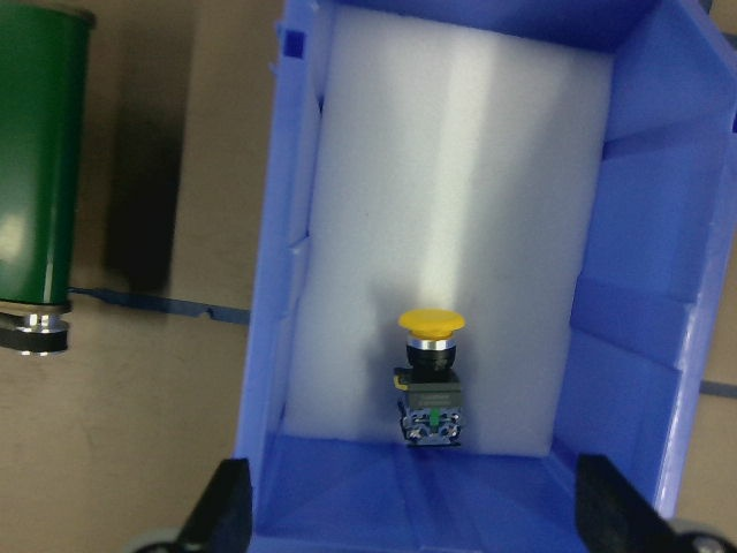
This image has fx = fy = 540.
(1) The gripper tips — how far from the yellow button?
Solution: 15.1 centimeters
